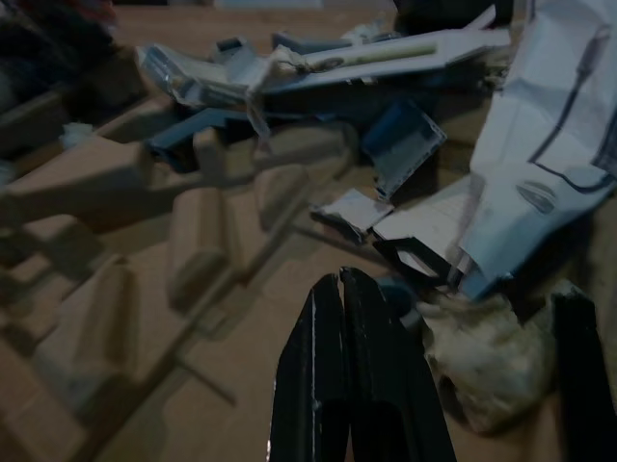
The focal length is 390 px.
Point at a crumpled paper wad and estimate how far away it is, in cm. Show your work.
Position in the image: (472, 356)
Opposite edges: (486, 300), (486, 433)
Apparent size = 433 - 300 = 133 px
True size ≈ 4.5 cm
Depth = focal length · true size / apparent size = 390 · 4.5 / 133 = 13.2 cm
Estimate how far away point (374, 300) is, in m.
0.085
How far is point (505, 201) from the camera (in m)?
0.131
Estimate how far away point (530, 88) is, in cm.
18.7
